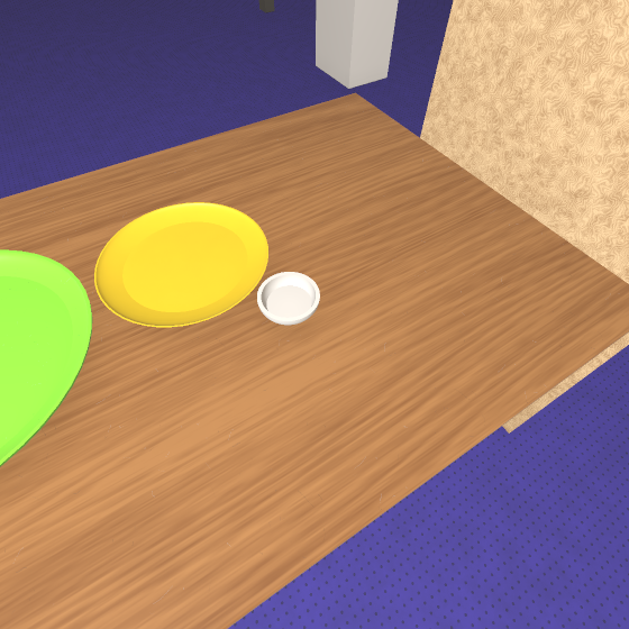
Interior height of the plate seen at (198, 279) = 9 mm
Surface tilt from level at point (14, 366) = 0 degrees
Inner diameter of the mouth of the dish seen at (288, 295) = 53 mm
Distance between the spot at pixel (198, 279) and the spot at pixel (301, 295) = 109 mm
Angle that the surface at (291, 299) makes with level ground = 0 degrees
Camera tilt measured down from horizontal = 55 degrees
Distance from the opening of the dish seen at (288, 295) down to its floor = 12 mm
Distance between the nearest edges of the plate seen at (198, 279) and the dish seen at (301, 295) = 5 mm
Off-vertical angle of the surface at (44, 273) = 63 degrees
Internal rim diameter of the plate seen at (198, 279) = 175 mm
